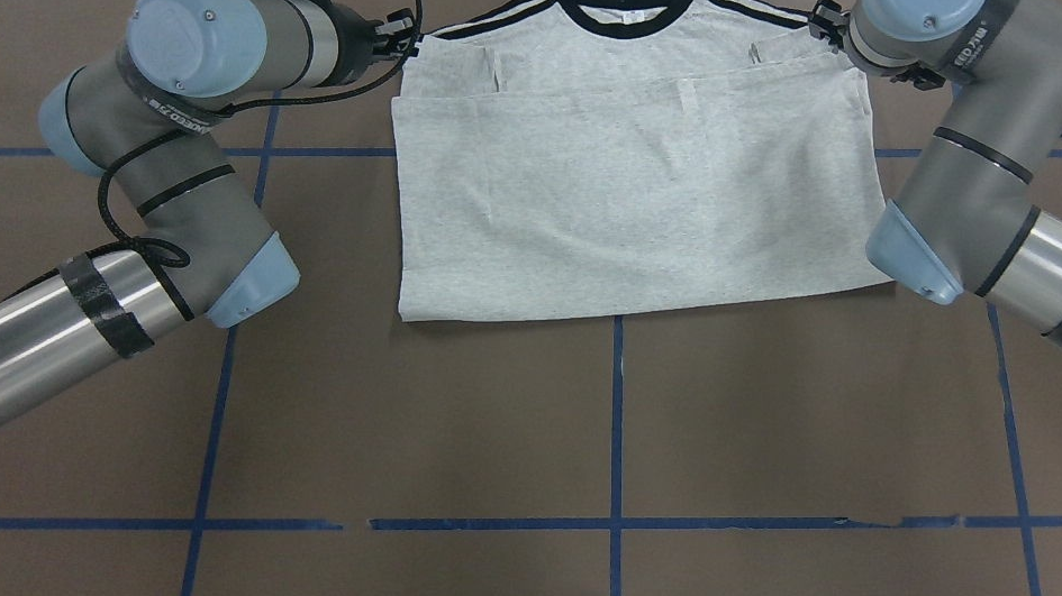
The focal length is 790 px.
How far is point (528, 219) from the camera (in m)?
0.854
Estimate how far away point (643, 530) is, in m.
0.758
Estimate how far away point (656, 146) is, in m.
0.891
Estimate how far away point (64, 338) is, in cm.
53.9
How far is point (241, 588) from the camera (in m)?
0.734
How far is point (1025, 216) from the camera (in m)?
0.542
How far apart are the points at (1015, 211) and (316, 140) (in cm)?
72.9
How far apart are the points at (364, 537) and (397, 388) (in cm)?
14.2
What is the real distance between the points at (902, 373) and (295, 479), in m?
0.619
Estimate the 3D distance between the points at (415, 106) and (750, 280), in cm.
42.6
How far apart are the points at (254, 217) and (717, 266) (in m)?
0.449
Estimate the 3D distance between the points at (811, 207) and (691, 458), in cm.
29.8
